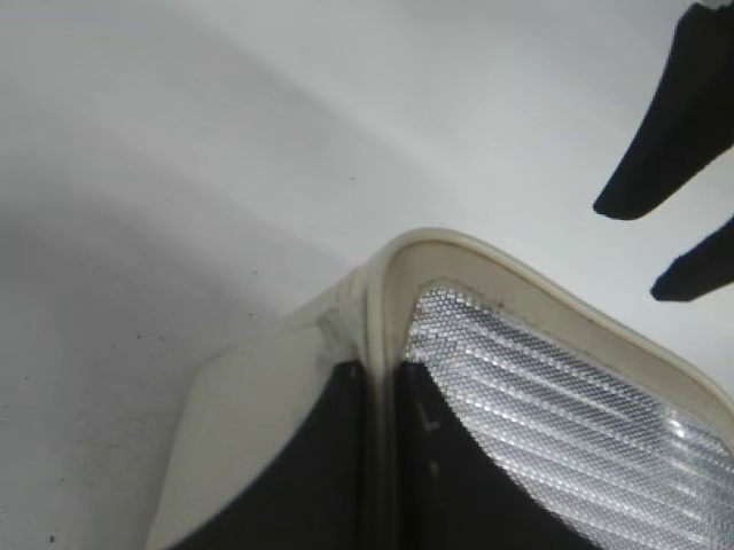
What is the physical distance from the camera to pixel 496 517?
6.8 cm

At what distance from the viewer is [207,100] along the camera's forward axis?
27.7 cm

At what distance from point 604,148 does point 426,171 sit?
0.500 feet

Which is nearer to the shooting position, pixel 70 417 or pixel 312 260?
pixel 70 417

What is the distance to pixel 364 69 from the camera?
32.4 cm

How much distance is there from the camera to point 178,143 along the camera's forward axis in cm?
26.5

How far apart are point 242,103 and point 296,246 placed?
7.9 cm

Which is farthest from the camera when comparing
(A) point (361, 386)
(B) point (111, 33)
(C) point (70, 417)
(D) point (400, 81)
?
(D) point (400, 81)

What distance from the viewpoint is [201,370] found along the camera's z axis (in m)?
0.235

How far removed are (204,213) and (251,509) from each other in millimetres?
206

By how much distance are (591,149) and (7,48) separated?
13.36 inches

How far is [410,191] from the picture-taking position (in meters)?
0.312

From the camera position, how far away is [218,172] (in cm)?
26.8

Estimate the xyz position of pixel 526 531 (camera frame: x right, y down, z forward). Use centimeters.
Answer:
(1.8, 3.1, 6.5)

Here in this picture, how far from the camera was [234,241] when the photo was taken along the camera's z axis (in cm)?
26.1

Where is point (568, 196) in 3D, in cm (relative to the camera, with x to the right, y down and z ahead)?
(12.9, -3.8, 36.4)
